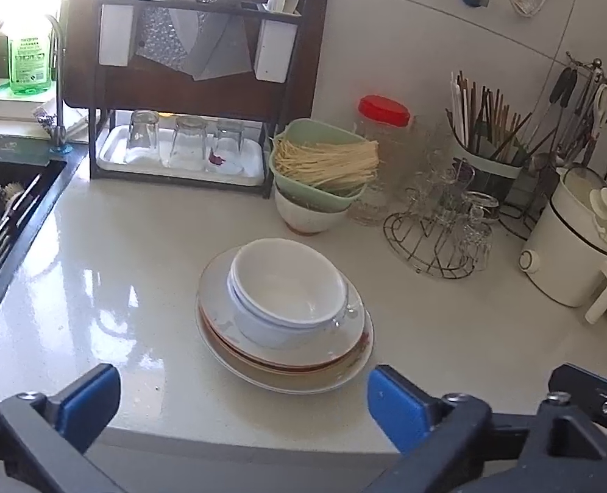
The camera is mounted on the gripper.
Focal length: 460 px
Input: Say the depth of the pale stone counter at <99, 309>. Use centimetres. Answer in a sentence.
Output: The pale stone counter at <99, 309> has a depth from the camera of 47.6 cm.
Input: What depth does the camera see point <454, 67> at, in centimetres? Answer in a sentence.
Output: Point <454, 67> is at a depth of 78.7 cm.
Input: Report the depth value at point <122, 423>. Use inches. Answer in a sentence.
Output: Measured from the camera, point <122, 423> is 14.9 in away.
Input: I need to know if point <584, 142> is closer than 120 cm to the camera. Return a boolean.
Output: True
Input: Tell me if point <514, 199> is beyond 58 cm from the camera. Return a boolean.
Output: True
